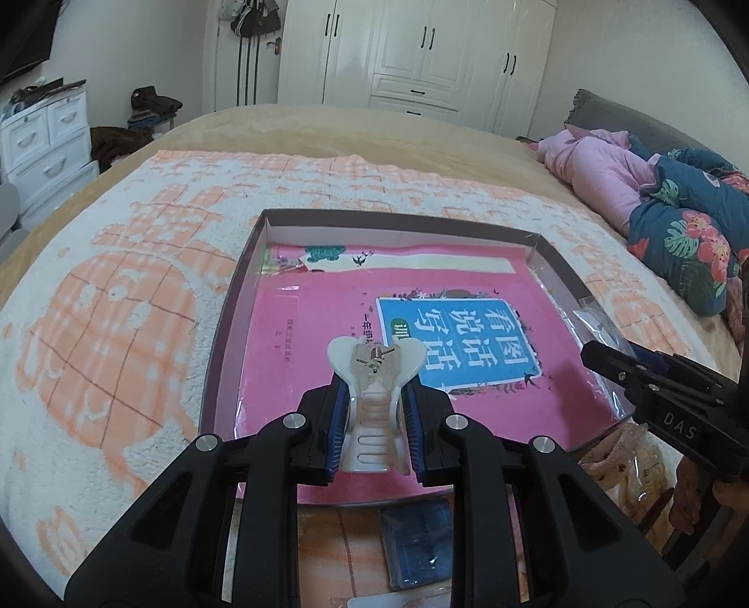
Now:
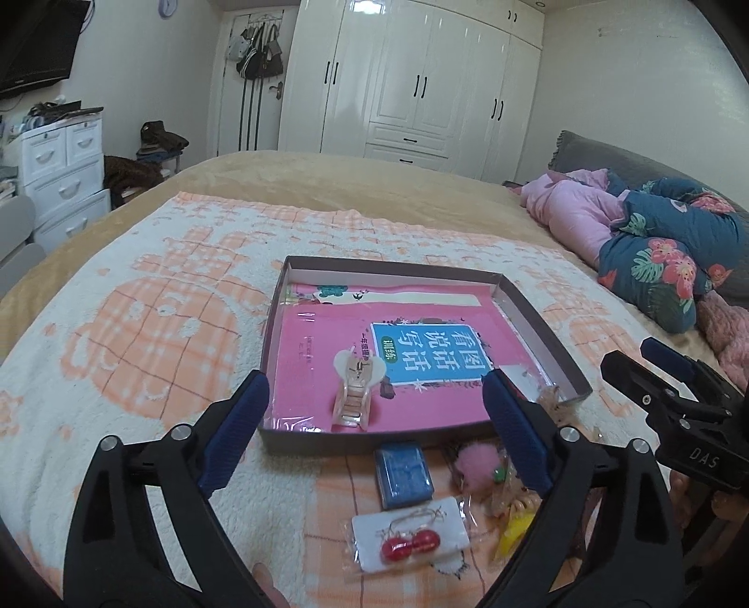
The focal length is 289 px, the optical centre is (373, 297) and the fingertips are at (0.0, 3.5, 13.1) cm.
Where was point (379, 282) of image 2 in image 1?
[388, 241]
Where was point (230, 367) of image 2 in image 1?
[182, 371]
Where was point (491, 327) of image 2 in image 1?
[529, 303]
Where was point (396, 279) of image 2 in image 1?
[409, 237]
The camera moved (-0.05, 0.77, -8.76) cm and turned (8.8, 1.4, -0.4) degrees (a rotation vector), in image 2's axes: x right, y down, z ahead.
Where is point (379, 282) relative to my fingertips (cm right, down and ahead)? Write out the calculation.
Same point in image 1: (388, 241)
Lens distortion: small
Corrected for the turn = (388, 241) rotated by (-8.8, -1.4, 0.4) degrees = (381, 286)
Parallax in y = 286 - 282 = 4 px, too small to triangulate
Depth: about 37.0 cm
Right of the camera = (x - centre x) * depth / focal length = (379 - 373) * 37.0 / 289 = 0.8 cm
Down from the camera = (y - centre y) * depth / focal length = (282 - 297) * 37.0 / 289 = -1.9 cm
From the fingertips = (right, down, depth) - fingertips = (0.8, -1.9, 37.0) - (0.0, 3.5, 13.1) = (0.8, -5.4, 23.9) cm
Between the fingers? no
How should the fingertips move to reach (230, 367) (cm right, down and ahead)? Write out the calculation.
Same point in image 1: (182, 371)
Lens distortion: too large to triangulate
Depth: about 22.7 cm
Right of the camera: about -12.6 cm
Down from the camera: about 6.2 cm
From the fingertips = (right, down, depth) - fingertips = (-12.6, 6.2, 22.7) - (0.0, 3.5, 13.1) = (-12.6, 2.7, 9.6) cm
Between the fingers? no
